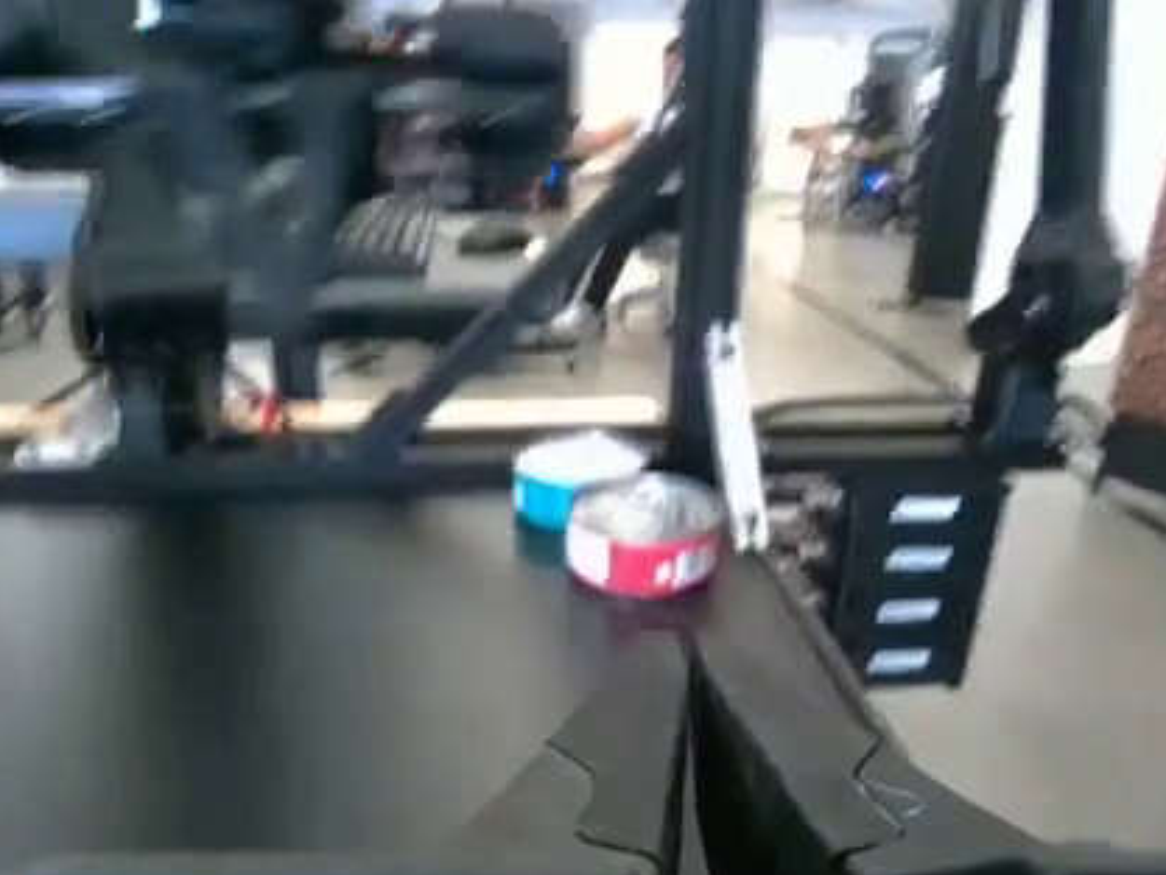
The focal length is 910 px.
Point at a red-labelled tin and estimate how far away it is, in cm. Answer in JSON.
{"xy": [647, 524], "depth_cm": 48.3}
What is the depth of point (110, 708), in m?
0.371
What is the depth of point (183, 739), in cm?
35.5
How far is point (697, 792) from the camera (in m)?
0.094
